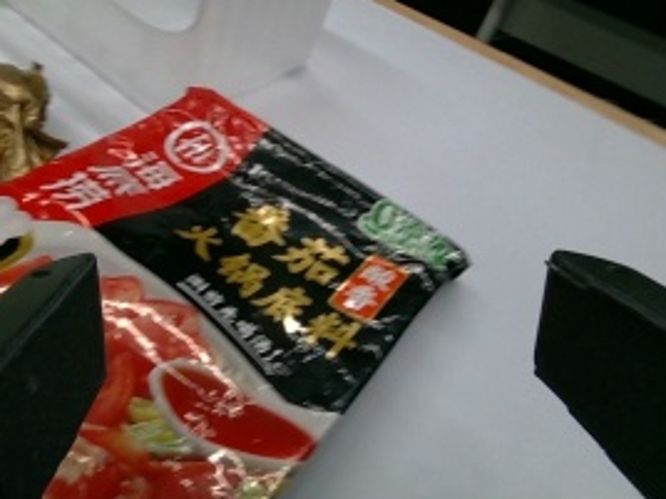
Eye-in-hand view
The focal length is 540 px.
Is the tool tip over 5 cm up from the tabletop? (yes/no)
Yes
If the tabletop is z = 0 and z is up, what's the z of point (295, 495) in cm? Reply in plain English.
It's 0.0 cm up.
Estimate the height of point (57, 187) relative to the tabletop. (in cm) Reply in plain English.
Its height is 3.7 cm.
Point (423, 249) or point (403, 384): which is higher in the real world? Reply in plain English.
It's point (423, 249).
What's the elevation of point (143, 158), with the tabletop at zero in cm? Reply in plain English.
It's 2.6 cm up.
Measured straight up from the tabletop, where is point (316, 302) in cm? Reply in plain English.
Its height is 2.4 cm.
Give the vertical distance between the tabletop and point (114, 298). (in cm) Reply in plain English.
Its height is 3.6 cm.
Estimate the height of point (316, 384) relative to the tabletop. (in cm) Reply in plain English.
It's 2.7 cm up.
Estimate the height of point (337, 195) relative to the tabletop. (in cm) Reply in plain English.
It's 3.0 cm up.
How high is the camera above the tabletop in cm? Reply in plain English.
The camera is at 17.5 cm.
